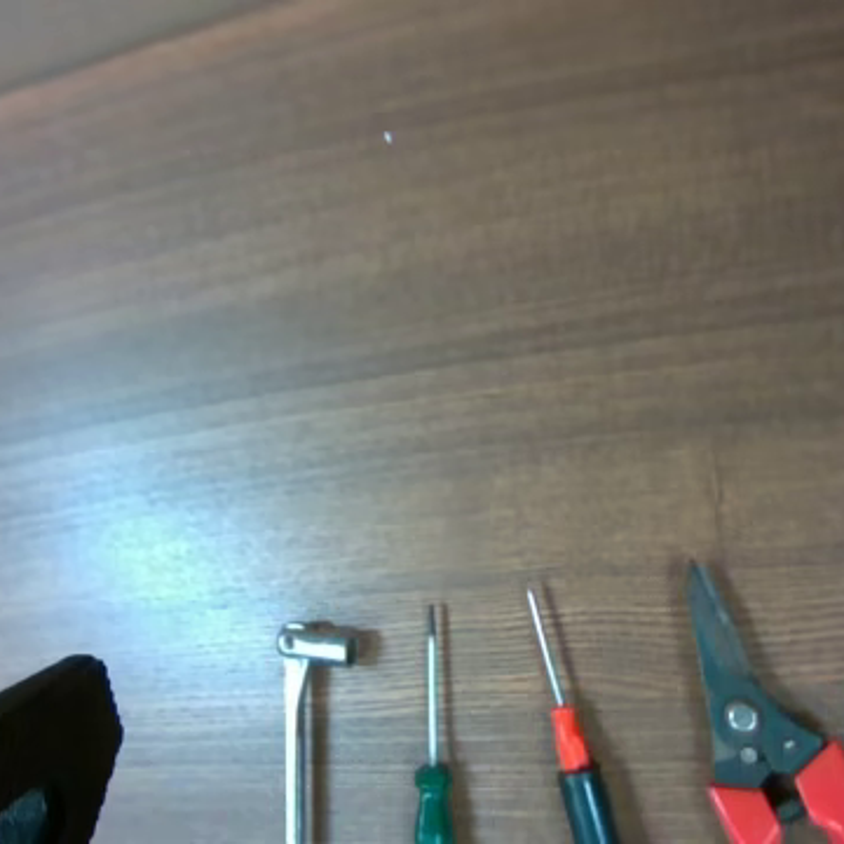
With x counting up from the image's left edge, would assigning the green-handled screwdriver at (439, 774)'s x to the pliers at (784, 772) by mistake give an x that is too large or too small?
too small

Which gripper side, right or left, should face away from the small metal-headed hammer at (315, 643) for a sideways push, as the camera sees it?
right

Relative to the gripper in the camera image, which side does the pliers at (784, 772) occupy, left or right?
right

